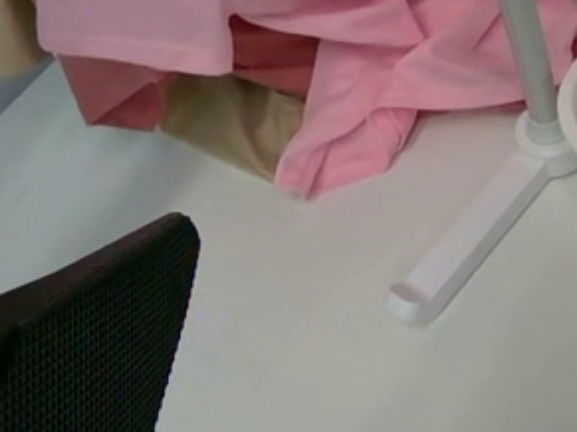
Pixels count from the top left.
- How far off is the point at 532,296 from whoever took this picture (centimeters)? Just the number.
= 53.4
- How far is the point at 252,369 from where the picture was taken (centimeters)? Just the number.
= 59.7
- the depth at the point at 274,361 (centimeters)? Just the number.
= 59.2
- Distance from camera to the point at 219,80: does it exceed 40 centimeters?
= yes
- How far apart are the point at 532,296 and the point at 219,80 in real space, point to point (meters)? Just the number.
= 0.358
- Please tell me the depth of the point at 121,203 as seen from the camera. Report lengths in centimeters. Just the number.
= 75.2
